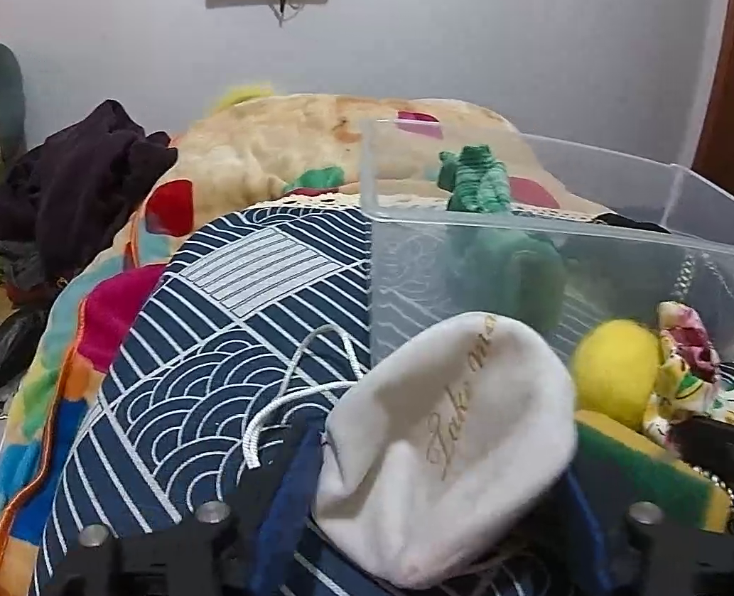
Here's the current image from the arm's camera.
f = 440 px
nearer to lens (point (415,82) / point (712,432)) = Point (712,432)
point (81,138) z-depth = 0.583 m
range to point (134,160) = 0.592 m
